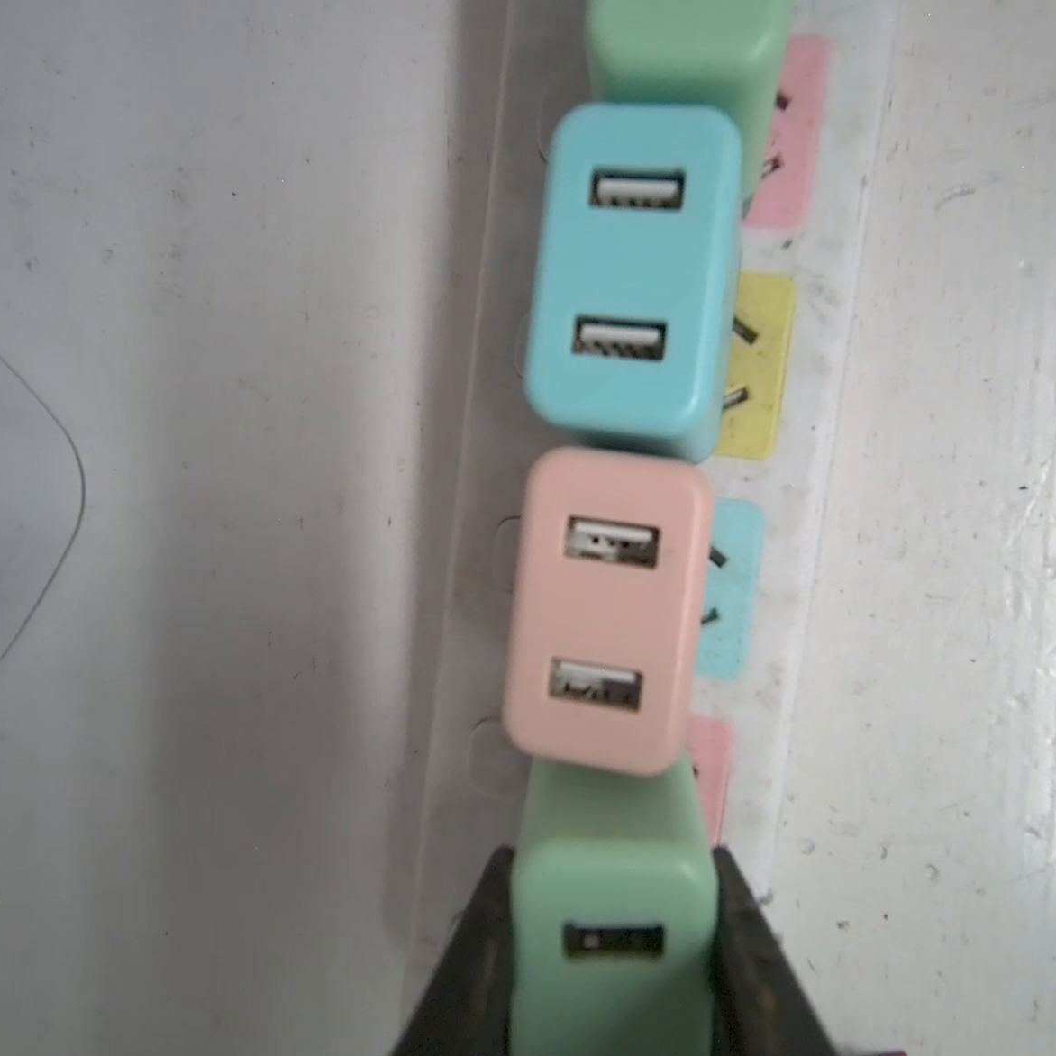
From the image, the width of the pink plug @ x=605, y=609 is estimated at 2.5 centimetres.
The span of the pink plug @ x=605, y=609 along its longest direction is 4.0 centimetres.
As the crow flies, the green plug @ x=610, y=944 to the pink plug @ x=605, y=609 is 3.9 centimetres.
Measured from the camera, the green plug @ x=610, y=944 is 7.5 centimetres away.
